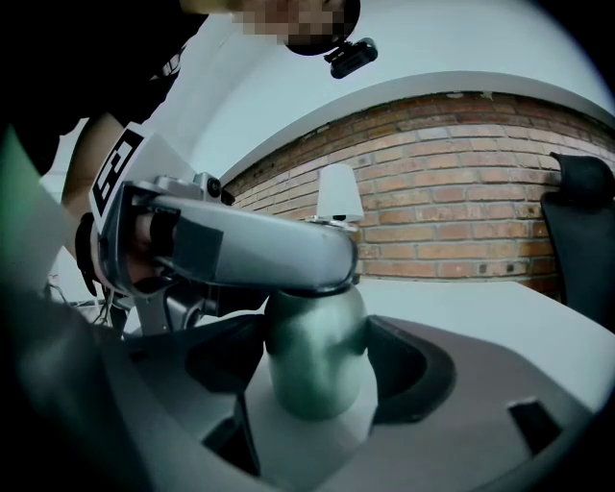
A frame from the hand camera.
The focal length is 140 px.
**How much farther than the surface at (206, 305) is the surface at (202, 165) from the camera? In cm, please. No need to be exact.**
~122 cm

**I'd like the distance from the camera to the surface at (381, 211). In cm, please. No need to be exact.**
~48 cm

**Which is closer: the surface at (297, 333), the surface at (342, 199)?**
the surface at (297, 333)

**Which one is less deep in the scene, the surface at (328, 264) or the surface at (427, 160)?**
the surface at (328, 264)

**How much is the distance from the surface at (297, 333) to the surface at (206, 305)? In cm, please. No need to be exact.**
~10 cm

